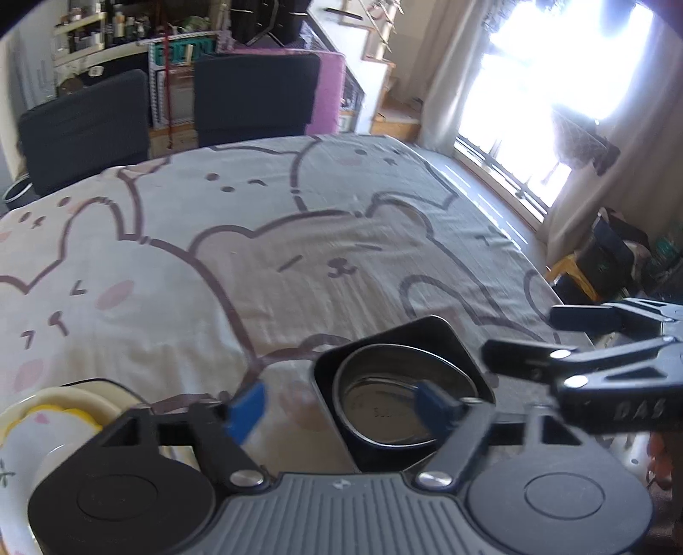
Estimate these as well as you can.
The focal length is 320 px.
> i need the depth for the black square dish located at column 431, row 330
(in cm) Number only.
27.3
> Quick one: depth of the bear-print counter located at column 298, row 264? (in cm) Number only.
35.0
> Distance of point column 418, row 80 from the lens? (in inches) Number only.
91.8
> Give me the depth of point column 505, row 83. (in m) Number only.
1.823
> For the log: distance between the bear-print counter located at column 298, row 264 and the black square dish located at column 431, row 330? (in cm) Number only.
16.3
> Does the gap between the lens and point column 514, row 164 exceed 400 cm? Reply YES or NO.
NO
